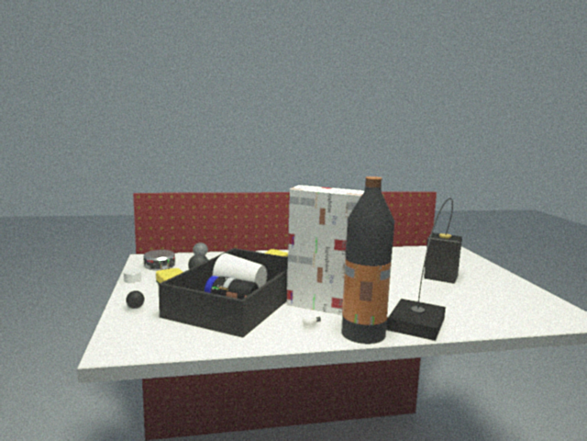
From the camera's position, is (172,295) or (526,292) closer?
(172,295)

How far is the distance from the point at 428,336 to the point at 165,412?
4.019ft

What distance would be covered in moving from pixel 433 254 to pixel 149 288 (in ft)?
2.374

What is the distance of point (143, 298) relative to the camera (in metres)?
1.027

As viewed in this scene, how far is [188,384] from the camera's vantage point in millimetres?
1763

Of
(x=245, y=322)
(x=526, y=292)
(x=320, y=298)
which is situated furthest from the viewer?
(x=526, y=292)

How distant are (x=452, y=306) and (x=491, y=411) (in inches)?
47.40

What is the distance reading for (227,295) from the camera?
3.313 feet

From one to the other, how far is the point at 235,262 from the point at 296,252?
15.9 centimetres

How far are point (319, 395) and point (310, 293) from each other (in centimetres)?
99.3

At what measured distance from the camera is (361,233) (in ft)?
2.824

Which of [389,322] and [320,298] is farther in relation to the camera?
[320,298]

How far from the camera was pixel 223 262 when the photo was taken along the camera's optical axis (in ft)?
3.624

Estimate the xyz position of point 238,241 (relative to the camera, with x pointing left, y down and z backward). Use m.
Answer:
(0.192, 0.073, -1.678)

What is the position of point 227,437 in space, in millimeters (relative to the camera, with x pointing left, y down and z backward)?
(252, 823, -1809)

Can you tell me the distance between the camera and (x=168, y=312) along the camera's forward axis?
0.978m

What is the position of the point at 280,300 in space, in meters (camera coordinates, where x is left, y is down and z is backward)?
(0.030, 0.178, -1.057)

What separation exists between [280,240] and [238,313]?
0.809 meters

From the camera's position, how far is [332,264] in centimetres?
101.1

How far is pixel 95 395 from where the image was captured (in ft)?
6.724

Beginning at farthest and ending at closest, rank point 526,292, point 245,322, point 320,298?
point 526,292
point 320,298
point 245,322

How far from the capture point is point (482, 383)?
222.7 centimetres
